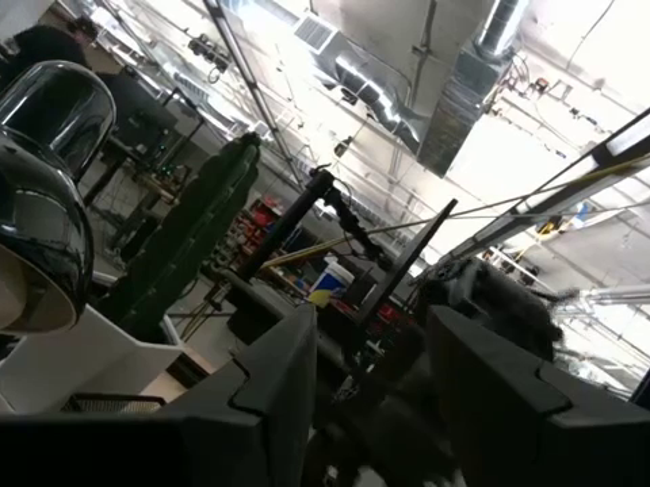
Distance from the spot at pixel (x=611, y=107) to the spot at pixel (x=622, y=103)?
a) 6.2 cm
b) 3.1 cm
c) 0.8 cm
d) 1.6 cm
a) 6.2 cm
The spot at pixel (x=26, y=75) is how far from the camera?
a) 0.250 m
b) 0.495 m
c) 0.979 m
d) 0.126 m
a) 0.250 m
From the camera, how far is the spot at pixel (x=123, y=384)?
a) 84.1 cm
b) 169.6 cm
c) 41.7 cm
c) 41.7 cm
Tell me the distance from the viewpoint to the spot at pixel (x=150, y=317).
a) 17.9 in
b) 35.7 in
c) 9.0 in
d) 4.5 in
a) 17.9 in
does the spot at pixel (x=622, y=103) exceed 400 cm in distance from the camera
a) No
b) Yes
a) No
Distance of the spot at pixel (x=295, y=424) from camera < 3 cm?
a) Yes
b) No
b) No
